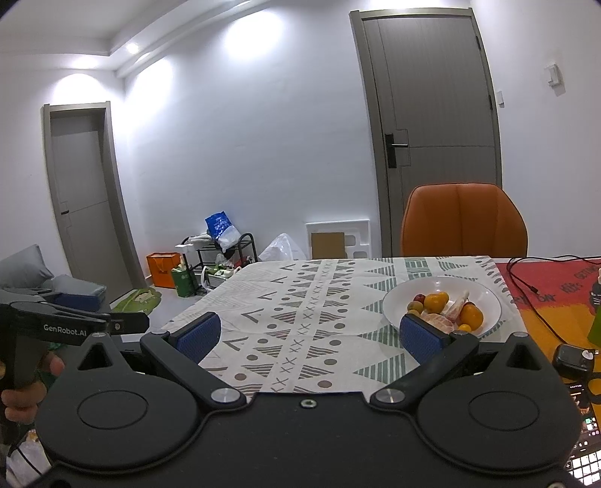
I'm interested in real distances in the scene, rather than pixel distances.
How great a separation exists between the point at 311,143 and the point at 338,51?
2.327ft

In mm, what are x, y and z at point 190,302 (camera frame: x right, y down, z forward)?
(-1041, 480, 2269)

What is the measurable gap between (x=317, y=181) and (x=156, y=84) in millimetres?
1857

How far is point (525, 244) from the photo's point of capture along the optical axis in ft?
2.464

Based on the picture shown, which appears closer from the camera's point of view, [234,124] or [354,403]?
[354,403]

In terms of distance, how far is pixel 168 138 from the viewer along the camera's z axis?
219.0 centimetres

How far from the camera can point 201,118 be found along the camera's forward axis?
203.6 cm

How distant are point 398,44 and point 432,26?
0.308m

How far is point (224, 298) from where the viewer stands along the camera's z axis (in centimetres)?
62.8

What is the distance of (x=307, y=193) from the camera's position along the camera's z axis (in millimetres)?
2001

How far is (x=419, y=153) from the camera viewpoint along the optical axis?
167.4 cm

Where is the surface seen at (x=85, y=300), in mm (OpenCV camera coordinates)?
(-250, 59, 236)

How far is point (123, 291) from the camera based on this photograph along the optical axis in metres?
2.515

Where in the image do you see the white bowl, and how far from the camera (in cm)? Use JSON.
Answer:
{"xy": [485, 297], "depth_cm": 41.8}

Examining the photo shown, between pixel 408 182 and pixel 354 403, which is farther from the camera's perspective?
pixel 408 182

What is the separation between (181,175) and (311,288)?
2.147 metres

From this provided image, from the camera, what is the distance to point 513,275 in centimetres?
50.0

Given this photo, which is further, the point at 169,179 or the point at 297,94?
the point at 169,179
